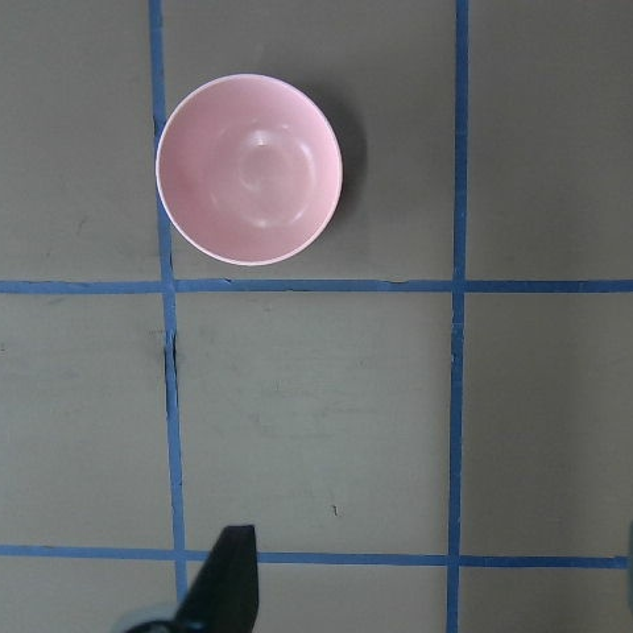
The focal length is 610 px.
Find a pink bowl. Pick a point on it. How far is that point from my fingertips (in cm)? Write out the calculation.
Where the fingertips would meet: at (438, 537), depth ~ 16.0 cm
Pink bowl: at (249, 168), depth ~ 48.1 cm
Forward = object depth - fingertip depth = 48.1 - 16.0 = 32.1 cm
Right of the fingertips ~ -12.5 cm
Down from the fingertips ~ -17.5 cm
Total distance = sqrt(forward**2 + right**2 + down**2) = sqrt(32.1**2 + (-12.5)**2 + (-17.5)**2) = 38.6 cm
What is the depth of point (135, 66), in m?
0.48
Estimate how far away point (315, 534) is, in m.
0.53
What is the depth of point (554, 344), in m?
0.50
